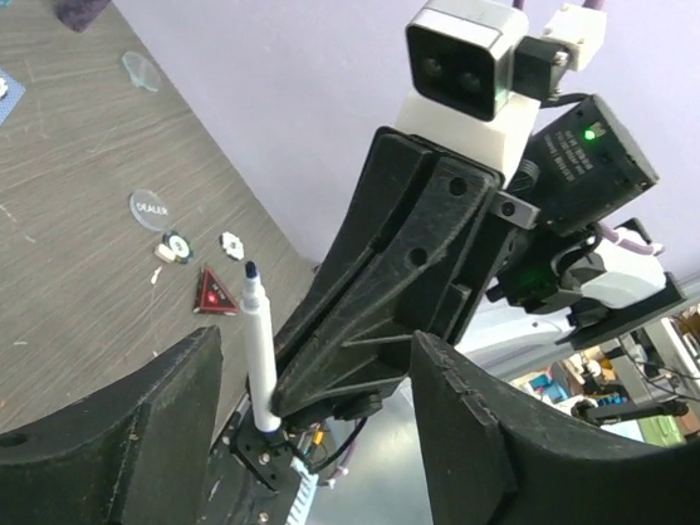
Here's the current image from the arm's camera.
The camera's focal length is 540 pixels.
Question: the depth at point <333, 136>?
1) 76.3 cm 2) 39.5 cm
Answer: 1

Question: Report the point-to-point distance between point <81, 437> and point <333, 136>.
1) 72.2 cm 2) 27.1 cm 3) 16.6 cm 4) 44.2 cm
Answer: 1

Question: whether point <689, 219> is farther from the viewer than point <123, 297>
1) No 2) Yes
Answer: 2

Question: Which one is closer to the lens, point <277, 4> or point <561, 276>, in this image?
1) point <277, 4> 2) point <561, 276>
Answer: 2

Question: Depth reading at point <363, 145>?
1) 250.5 cm 2) 138.0 cm 3) 76.1 cm
Answer: 3

